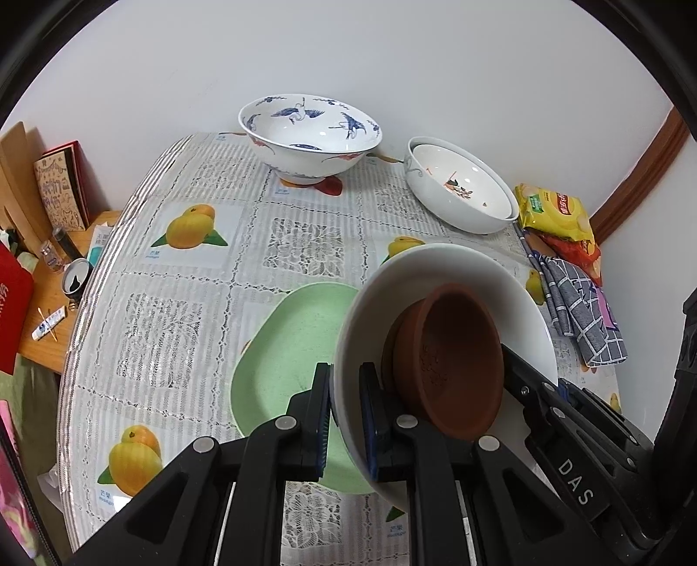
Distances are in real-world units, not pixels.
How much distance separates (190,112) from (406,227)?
1.321 feet

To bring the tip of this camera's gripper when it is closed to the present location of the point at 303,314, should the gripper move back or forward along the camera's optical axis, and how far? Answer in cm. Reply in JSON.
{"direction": "forward", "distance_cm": 8.7}

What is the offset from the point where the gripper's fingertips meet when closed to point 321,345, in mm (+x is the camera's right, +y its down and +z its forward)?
(-18, -1, 85)

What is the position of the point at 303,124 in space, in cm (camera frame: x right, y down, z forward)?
(-6.1, -27.0, 33.8)

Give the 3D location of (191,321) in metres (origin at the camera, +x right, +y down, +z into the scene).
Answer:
(-0.133, 0.017, 0.208)

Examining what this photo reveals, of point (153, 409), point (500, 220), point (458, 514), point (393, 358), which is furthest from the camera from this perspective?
point (500, 220)

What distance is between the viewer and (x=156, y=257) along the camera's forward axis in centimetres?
22.4

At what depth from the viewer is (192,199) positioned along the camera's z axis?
10.57 inches

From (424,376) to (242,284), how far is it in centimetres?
18.1

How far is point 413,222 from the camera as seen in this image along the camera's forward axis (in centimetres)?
34.2

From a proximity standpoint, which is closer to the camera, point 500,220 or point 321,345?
point 321,345

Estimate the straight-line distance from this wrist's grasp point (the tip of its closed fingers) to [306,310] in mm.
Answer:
98

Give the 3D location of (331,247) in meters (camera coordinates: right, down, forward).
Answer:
(-0.014, -0.060, 0.283)

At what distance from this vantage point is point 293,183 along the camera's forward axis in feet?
1.06

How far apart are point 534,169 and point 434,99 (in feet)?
0.90

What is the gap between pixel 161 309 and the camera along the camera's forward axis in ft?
0.67

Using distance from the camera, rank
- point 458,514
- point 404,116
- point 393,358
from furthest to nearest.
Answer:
point 404,116 → point 393,358 → point 458,514

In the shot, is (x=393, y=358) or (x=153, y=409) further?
(x=153, y=409)

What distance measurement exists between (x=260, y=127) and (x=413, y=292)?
1.068 ft

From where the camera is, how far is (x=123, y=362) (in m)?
0.17

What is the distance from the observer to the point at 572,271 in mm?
355

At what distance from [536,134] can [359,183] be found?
38.3 cm

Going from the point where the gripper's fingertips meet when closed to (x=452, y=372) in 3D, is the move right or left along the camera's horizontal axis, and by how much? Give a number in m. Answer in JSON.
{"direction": "right", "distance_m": 0.058}

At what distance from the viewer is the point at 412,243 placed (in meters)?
0.31

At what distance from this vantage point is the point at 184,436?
0.536ft

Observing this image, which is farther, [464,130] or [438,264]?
[464,130]

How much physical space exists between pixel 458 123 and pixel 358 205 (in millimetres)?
257
